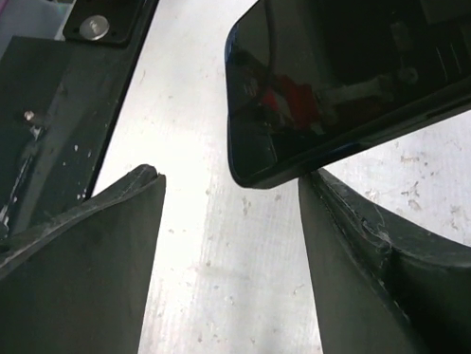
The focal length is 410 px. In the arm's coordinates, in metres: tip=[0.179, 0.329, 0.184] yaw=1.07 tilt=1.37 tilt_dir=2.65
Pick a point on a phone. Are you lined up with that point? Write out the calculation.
Phone: pixel (401, 30)
Spot straight below the gripper: (231, 183)
Gap right in the image ≈ 0.047 m
Gap up in the image ≈ 0.014 m
Image right, in the arm's axes = (cos(yaw), sin(yaw)) = (cos(1.07), sin(1.07)) = (0.480, 0.877)
Image up, in the arm's axes = (-sin(yaw), cos(yaw)) = (-0.877, 0.480)
Move = gap right · image right + gap up · image up = 0.047 · (0.480, 0.877) + 0.014 · (-0.877, 0.480) = (0.010, 0.048) m
New position = tip + move = (0.179, 0.329) + (0.010, 0.048) = (0.189, 0.377) m
Distance to move = √(0.010² + 0.048²) = 0.049 m
Lined up (within 0.02 m)? 0.049 ≥ 0.02, so no
